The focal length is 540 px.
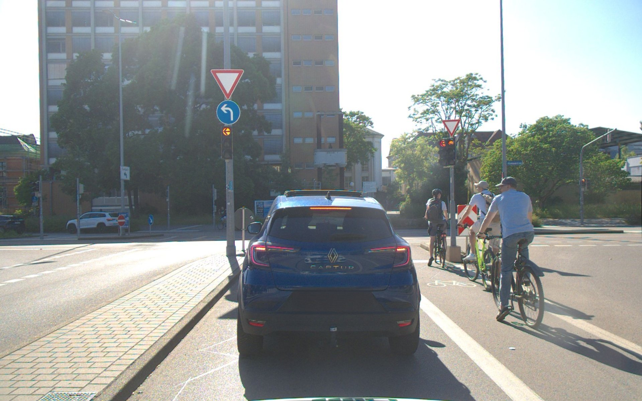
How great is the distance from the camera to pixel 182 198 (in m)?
51.3

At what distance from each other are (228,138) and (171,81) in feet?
24.9

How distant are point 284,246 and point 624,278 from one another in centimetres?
853

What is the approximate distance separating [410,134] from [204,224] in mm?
32105

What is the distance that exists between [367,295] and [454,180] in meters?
35.4

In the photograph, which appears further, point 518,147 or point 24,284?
point 518,147

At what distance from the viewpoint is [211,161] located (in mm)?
52490

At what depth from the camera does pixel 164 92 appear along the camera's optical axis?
49312 millimetres

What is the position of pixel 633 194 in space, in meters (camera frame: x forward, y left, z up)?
(56.61, -32.19, 0.22)

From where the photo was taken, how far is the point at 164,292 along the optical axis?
8213 mm

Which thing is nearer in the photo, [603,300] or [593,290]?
[603,300]

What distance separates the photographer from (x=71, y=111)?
49796mm

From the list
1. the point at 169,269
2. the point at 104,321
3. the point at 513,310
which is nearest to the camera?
the point at 104,321

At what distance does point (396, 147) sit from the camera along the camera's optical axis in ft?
261

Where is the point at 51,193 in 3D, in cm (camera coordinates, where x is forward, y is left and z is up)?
(6590, 3351, 45)

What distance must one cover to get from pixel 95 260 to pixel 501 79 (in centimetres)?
1936

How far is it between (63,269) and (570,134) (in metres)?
38.9

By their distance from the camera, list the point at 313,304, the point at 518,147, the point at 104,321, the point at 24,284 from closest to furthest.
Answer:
the point at 313,304 → the point at 104,321 → the point at 24,284 → the point at 518,147

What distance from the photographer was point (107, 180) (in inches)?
2107

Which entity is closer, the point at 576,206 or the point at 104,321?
the point at 104,321

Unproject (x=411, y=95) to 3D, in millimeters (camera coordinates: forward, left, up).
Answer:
(68355, -10777, 12273)

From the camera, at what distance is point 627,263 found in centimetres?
1274

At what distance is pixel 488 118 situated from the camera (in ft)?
234
